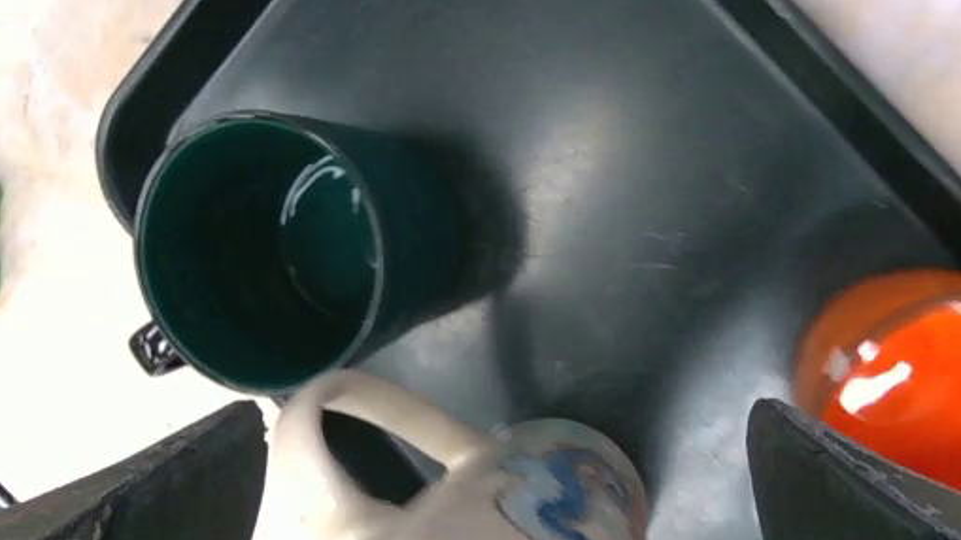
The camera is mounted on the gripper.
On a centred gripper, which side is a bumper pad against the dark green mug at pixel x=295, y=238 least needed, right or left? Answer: Right
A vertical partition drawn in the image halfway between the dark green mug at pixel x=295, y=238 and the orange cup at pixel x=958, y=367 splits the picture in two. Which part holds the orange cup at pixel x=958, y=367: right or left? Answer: Right
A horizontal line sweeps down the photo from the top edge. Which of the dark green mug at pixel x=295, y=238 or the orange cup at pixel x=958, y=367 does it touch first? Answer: The dark green mug
